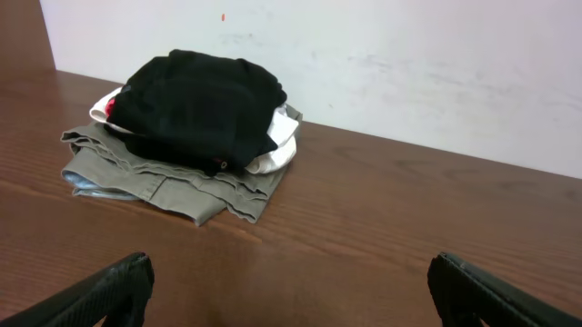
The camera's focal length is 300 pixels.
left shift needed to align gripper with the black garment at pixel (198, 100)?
yes
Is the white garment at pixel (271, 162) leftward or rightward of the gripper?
left
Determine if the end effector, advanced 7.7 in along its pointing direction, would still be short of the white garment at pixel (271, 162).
yes
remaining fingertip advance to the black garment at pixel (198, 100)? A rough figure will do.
28 cm
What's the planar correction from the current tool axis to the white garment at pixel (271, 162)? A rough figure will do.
left 3 cm, down 9 cm
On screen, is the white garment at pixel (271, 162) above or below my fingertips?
above
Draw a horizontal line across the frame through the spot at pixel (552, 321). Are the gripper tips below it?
no
